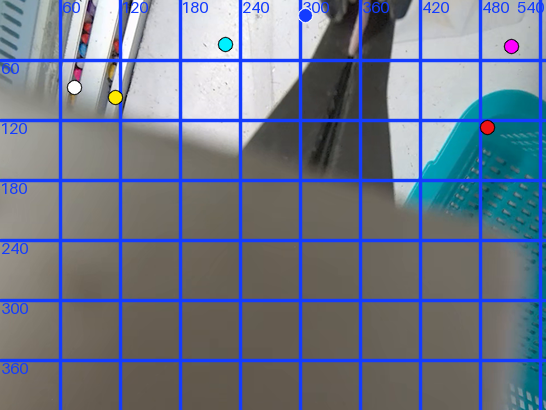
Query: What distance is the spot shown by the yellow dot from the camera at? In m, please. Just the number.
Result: 0.418
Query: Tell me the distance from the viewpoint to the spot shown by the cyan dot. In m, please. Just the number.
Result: 0.364
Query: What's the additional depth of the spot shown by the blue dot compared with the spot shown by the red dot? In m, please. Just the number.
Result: 0.107
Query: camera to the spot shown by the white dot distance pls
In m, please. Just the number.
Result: 0.429
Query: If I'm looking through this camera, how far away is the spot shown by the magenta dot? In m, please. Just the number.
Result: 0.281
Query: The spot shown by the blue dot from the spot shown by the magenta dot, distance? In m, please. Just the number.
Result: 0.178
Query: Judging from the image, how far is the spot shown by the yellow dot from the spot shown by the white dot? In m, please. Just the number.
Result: 0.043
